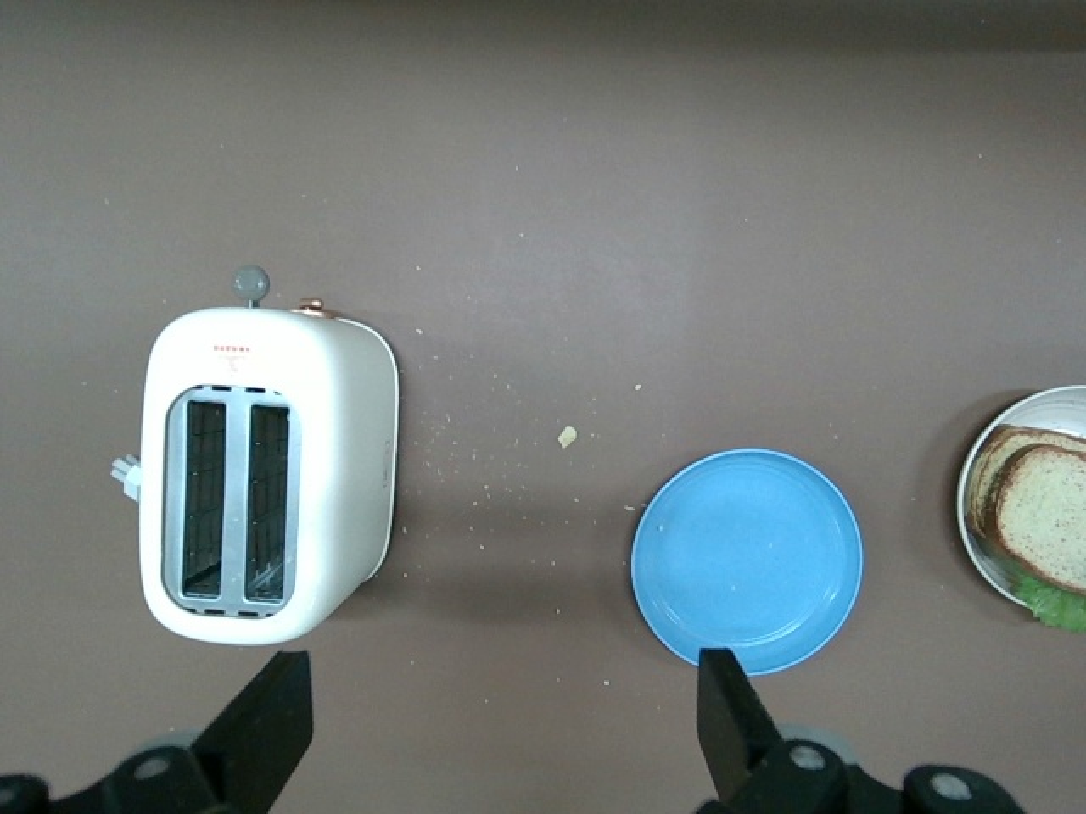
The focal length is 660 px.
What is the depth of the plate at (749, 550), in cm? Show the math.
Real span ≈ 19.6 cm
Edges: (636, 539), (861, 580)
Span in pixels = sqrt((861 - 636)^2 + (580 - 539)^2) = 229 px
Depth = focal length * real span / span in pixels = 660 * 19.6 / 229 = 56.5 cm
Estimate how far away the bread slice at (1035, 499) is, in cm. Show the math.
Real span ≈ 10.8 cm
Edges: (1035, 445), (1035, 574)
Span in pixels = 574 - 445 = 129 px
Depth = focal length * real span / span in pixels = 660 * 10.8 / 129 = 55.3 cm
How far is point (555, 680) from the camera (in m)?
0.589
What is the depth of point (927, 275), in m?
0.563
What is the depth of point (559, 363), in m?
0.570
